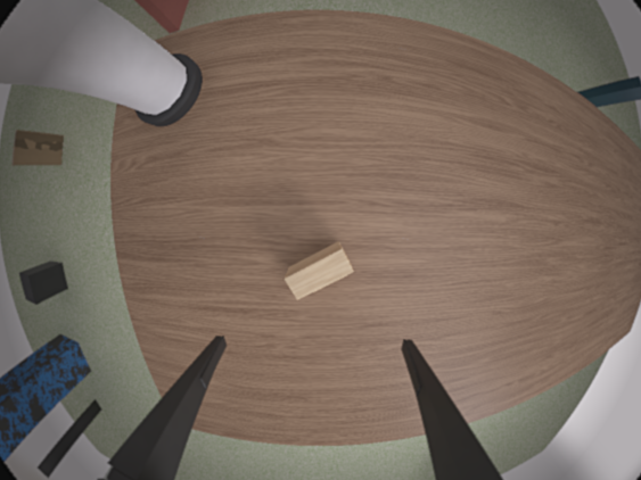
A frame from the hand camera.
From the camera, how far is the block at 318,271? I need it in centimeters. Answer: 21.2 cm
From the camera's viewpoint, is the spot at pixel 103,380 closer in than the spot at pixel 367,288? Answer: no
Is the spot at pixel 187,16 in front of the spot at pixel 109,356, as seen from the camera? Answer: yes
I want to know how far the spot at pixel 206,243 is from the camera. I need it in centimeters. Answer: 24.5 cm
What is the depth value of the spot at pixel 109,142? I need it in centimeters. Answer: 104.4 cm
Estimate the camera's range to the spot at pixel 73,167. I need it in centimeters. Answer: 106.1 cm
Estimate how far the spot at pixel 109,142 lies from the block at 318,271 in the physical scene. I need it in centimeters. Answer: 170.4 cm
